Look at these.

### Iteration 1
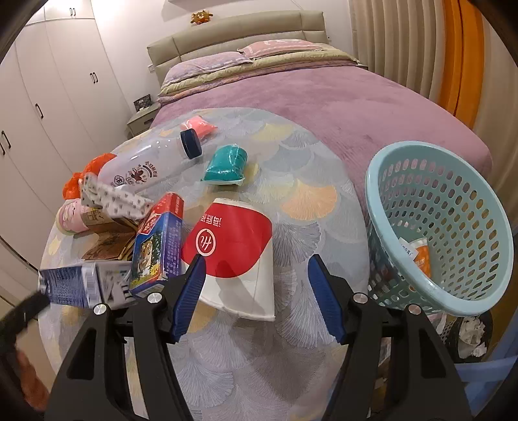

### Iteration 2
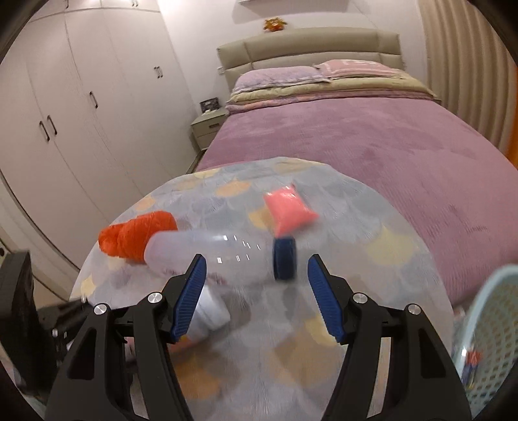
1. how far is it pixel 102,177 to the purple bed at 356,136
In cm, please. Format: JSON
{"result_cm": 134.4}
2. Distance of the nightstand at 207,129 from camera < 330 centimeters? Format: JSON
{"result": true}
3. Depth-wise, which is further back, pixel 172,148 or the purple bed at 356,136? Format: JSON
{"result": "pixel 172,148"}
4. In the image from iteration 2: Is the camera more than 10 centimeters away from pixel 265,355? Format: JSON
{"result": true}
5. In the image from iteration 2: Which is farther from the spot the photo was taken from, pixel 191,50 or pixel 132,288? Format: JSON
{"result": "pixel 191,50"}
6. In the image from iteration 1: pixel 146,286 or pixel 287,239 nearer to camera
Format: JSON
{"result": "pixel 146,286"}
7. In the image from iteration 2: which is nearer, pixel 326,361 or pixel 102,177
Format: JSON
{"result": "pixel 326,361"}
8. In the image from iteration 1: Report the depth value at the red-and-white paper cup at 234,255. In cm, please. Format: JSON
{"result_cm": 12.7}
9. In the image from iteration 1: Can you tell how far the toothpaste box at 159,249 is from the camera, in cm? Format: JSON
{"result_cm": 13.8}
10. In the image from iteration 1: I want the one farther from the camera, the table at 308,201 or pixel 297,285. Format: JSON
{"result": "table at 308,201"}
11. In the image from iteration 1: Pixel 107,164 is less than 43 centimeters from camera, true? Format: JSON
{"result": true}
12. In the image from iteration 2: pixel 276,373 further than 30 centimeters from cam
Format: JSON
{"result": false}
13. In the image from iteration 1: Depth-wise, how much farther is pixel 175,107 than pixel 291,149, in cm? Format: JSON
{"result_cm": 88.6}
